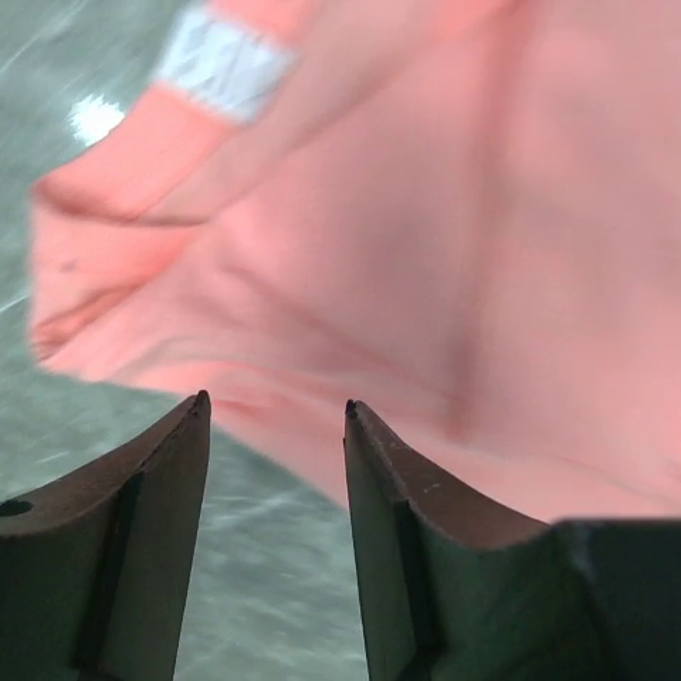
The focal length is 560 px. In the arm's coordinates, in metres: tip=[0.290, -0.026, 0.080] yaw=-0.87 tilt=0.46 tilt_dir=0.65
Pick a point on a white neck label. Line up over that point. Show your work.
White neck label: pixel (220, 63)
Spot straight below the gripper: (281, 315)
Offset right in the image ~ -0.019 m
Offset up in the image ~ 0.086 m
Image right, in the arm's axes = (cos(yaw), sin(yaw)) = (cos(-0.87), sin(-0.87)) = (0.645, -0.764)
Image up, in the arm's axes = (-sin(yaw), cos(yaw)) = (0.764, 0.645)
Move = offset right * image right + offset up * image up = -0.019 * (0.645, -0.764) + 0.086 * (0.764, 0.645) = (0.053, 0.070) m
Goal = tip + move = (0.290, -0.026) + (0.053, 0.070) = (0.343, 0.044) m
Distance to move = sqrt(0.053**2 + 0.070**2) = 0.088 m
Lined up before moving (within 0.02 m)? 0.088 >= 0.02, so no
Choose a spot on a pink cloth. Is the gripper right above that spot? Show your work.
Pink cloth: pixel (475, 227)
Spot straight below the gripper: (281, 315)
Offset right in the image ~ 0.069 m
Offset up in the image ~ 0.034 m
Image right, in the arm's axes = (cos(yaw), sin(yaw)) = (cos(-0.87), sin(-0.87)) = (0.645, -0.764)
Image up, in the arm's axes = (-sin(yaw), cos(yaw)) = (0.764, 0.645)
Move = offset right * image right + offset up * image up = 0.069 * (0.645, -0.764) + 0.034 * (0.764, 0.645) = (0.070, -0.031) m
Goal = tip + move = (0.290, -0.026) + (0.070, -0.031) = (0.360, -0.057) m
Distance to move = sqrt(0.070**2 + (-0.031)**2) = 0.077 m
Lined up (within 0.02 m)? 0.077 >= 0.02, so no
